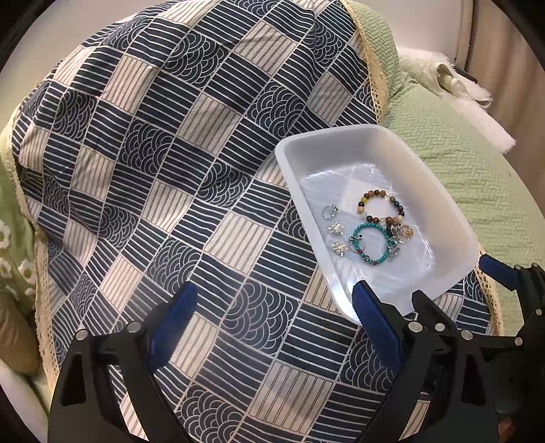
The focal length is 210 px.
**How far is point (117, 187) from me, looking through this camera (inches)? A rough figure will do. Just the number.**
11

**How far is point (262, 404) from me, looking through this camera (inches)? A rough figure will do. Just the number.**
7

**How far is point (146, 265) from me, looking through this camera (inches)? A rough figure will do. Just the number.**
11

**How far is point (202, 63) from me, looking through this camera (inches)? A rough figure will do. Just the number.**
9

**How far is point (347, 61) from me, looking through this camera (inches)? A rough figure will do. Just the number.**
10

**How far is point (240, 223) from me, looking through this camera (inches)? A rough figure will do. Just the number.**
12

